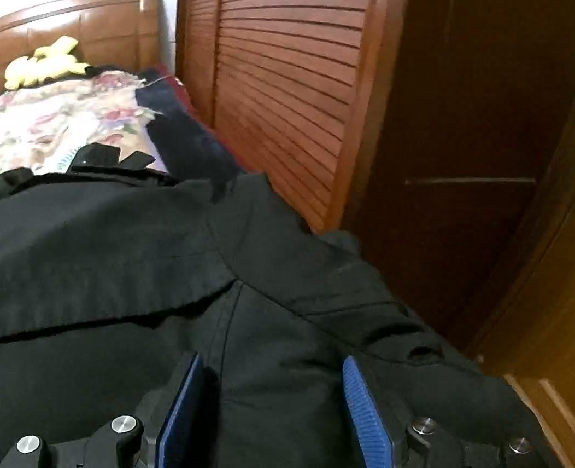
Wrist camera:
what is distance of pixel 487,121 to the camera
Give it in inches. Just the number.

16.1

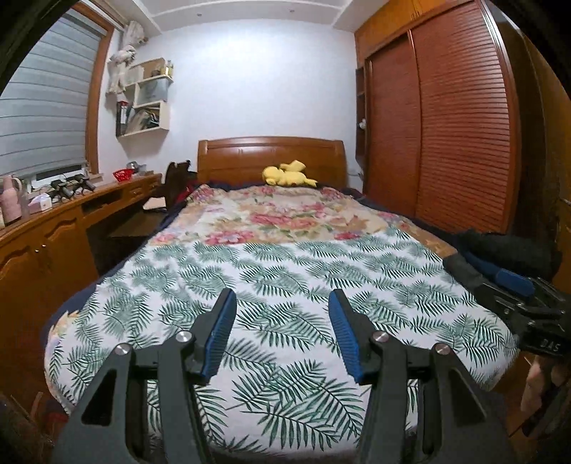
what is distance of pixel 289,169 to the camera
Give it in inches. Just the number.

77.6

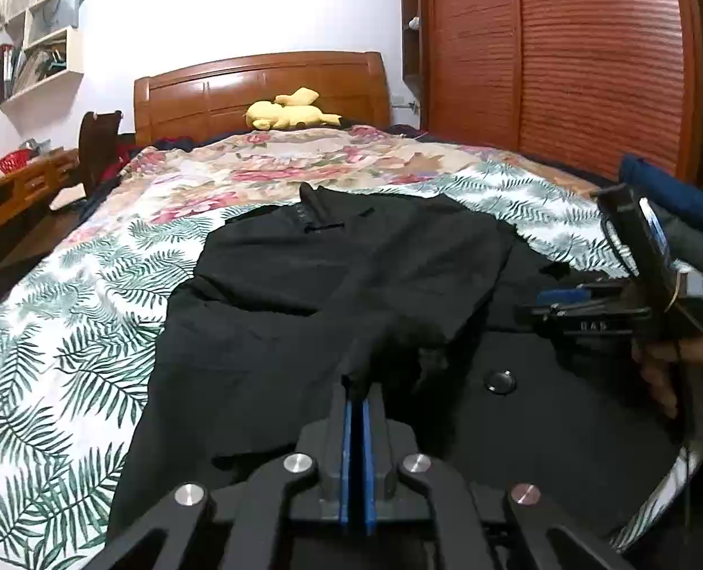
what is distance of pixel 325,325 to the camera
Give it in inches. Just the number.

10.6

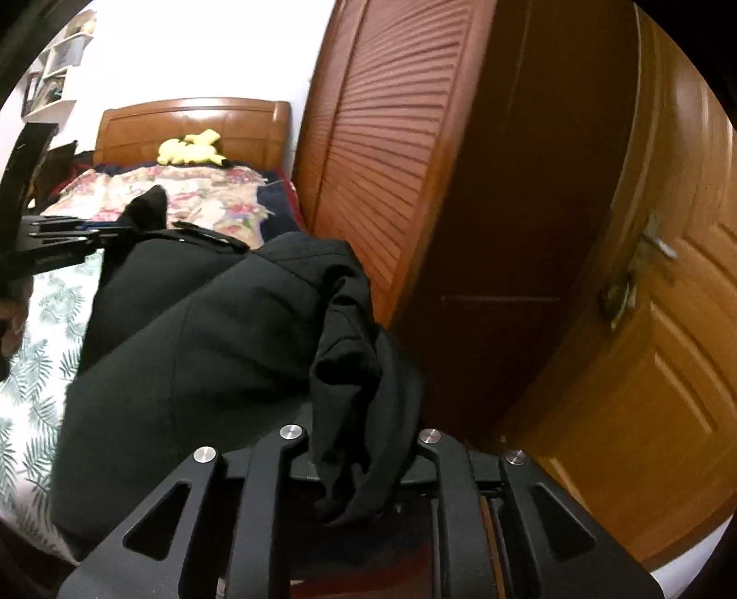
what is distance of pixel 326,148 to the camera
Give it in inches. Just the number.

35.5

